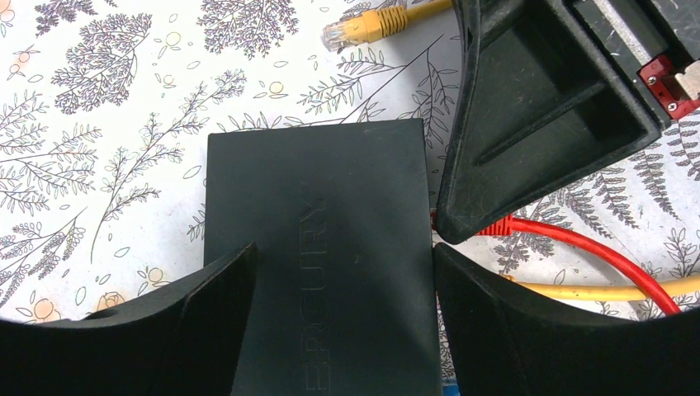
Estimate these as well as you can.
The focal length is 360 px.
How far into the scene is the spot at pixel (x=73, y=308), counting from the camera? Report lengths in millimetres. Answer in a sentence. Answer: From where the picture was taken, the spot at pixel (x=73, y=308) is about 184 millimetres away.
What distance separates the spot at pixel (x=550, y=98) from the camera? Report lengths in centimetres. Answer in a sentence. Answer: From where the picture was taken, the spot at pixel (x=550, y=98) is about 12.5 centimetres away.
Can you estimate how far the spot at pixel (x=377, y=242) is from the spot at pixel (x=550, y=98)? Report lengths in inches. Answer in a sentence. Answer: The spot at pixel (x=550, y=98) and the spot at pixel (x=377, y=242) are 3.3 inches apart.
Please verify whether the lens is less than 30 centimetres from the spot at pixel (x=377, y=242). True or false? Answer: true
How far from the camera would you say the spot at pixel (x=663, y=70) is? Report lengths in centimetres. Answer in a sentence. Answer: Relative to the camera, the spot at pixel (x=663, y=70) sits at a depth of 10.5 centimetres.
